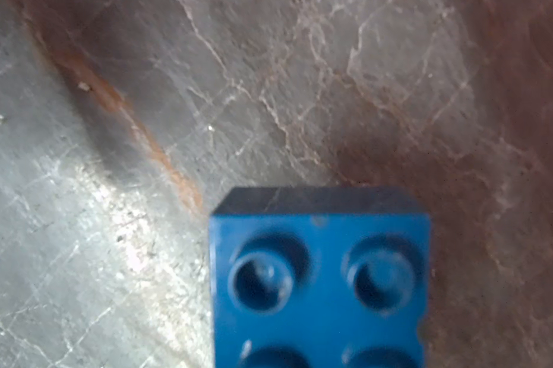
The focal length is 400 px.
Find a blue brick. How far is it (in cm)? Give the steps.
Location: (318, 256)
Edges: (213, 310), (424, 310)
Size in pixels = 424 − 213 = 211 px
Real size ≈ 3.1 cm
Distance from the camera = focal length × real size ÷ size in pixels = 400 × 3.1 ÷ 211 = 5.9 cm
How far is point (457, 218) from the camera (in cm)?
11.8
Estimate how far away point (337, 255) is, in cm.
5.7
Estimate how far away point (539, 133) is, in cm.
11.5
